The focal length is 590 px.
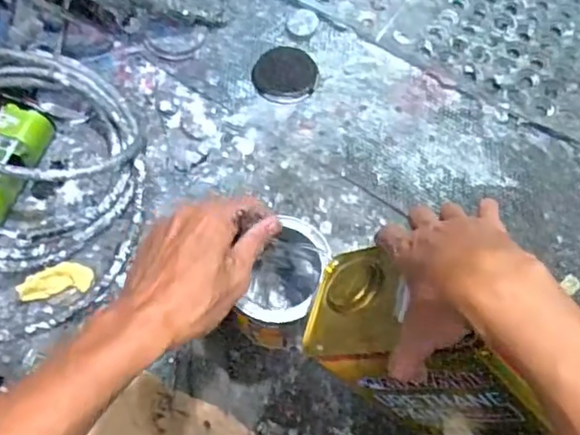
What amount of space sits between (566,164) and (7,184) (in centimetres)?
71.4

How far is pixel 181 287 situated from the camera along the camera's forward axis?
37.2 cm

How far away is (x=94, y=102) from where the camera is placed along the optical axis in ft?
2.544

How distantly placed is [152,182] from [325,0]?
382mm

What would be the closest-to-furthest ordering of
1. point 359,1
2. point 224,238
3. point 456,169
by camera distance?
point 224,238, point 456,169, point 359,1

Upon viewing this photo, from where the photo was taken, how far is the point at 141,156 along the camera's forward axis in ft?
2.534

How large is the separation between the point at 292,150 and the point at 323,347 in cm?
36.0

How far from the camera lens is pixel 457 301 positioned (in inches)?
12.83

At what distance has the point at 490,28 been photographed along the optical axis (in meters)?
0.870

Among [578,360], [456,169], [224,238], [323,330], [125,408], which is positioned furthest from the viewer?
[456,169]

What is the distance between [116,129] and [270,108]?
0.206m

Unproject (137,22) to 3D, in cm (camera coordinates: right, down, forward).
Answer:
(-22.4, -28.7, 86.9)

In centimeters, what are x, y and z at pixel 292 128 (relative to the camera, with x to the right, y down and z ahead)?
(0.3, -12.0, 79.9)

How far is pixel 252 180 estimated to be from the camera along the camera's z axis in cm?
77.7

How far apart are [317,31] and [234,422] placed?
1.808 ft

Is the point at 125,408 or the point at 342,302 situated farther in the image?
the point at 125,408

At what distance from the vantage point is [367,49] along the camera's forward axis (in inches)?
33.93

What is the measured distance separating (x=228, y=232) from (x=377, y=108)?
474mm

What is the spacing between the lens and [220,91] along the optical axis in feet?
2.713

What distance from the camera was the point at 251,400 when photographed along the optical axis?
0.652m

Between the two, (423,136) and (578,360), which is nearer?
(578,360)

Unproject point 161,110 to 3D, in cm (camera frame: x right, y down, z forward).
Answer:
(-17.6, -14.7, 80.9)

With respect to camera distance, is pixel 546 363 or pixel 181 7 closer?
pixel 546 363
